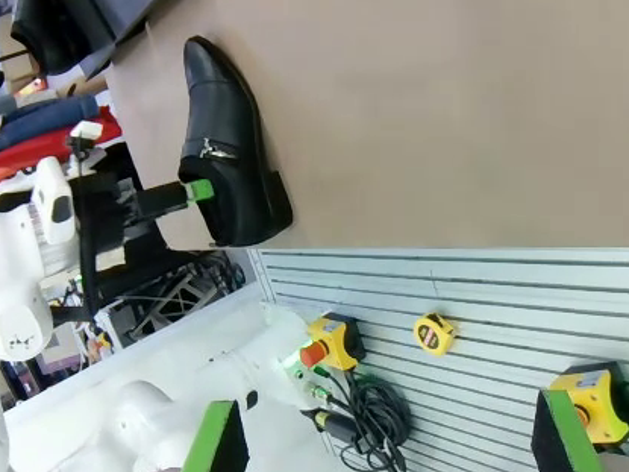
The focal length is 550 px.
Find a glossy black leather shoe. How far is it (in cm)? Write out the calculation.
Location: (223, 152)
Edges: (181, 155), (261, 128)
Span in the image = √((261 - 181)² + (155 - 128)²) = 84 px
Actual span ≈ 10.3 cm
Depth = focal length × actual span / span in the image = 550 × 10.3 / 84 = 67.4 cm
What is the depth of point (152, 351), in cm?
197.0
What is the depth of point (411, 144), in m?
0.489
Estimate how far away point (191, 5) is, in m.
0.658
